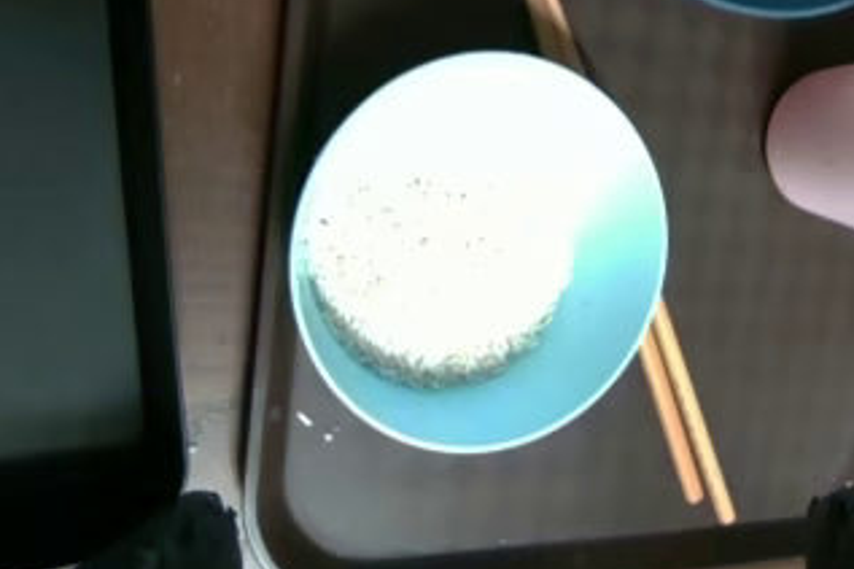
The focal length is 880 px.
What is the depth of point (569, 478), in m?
0.338
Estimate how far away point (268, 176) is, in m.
0.276
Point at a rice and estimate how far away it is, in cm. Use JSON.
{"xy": [440, 262], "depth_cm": 29.1}
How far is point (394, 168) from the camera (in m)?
0.279
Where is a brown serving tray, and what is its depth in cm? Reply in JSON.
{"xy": [391, 524], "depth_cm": 31.0}
